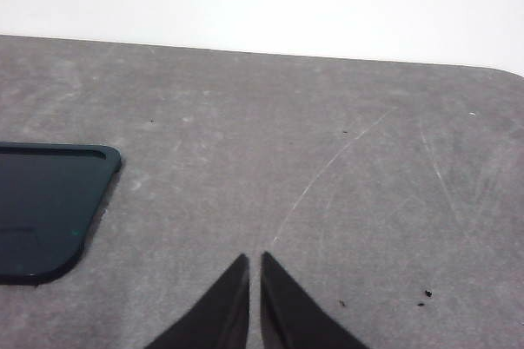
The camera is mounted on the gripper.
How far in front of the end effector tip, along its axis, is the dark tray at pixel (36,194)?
Roughly 18.4 cm
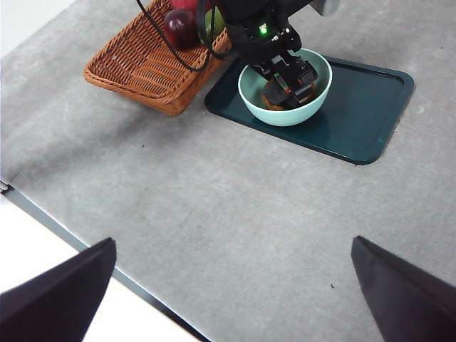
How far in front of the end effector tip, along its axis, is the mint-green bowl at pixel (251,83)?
Roughly 35.0 cm
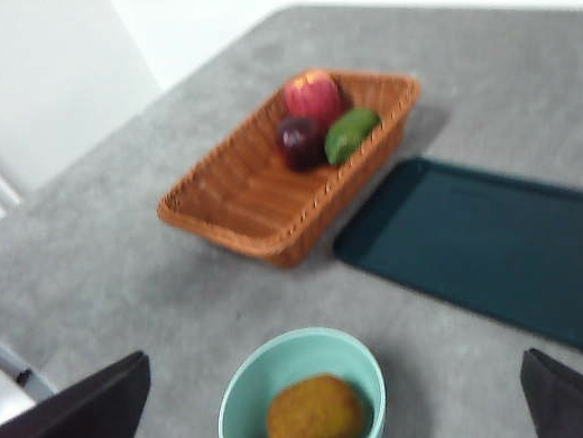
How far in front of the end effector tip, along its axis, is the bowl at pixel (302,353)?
Roughly 23.4 cm
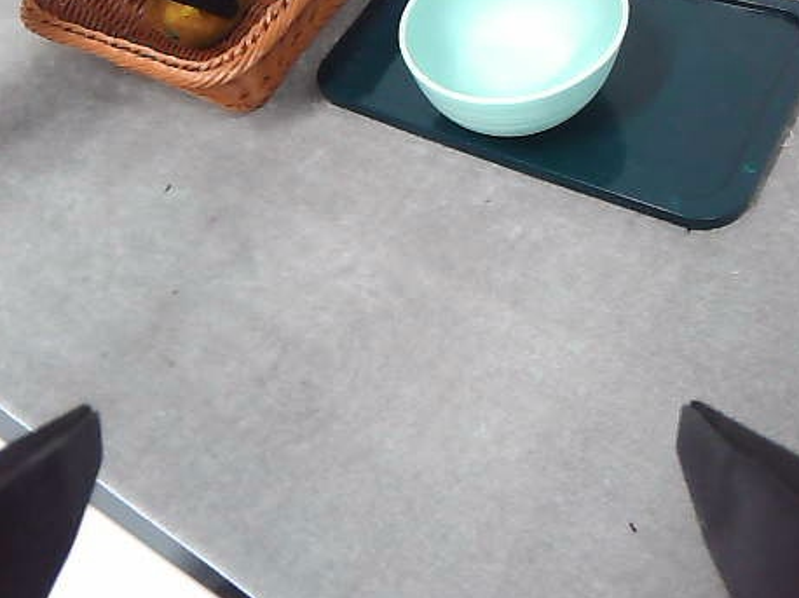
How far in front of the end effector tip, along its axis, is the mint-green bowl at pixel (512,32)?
Roughly 37.7 cm
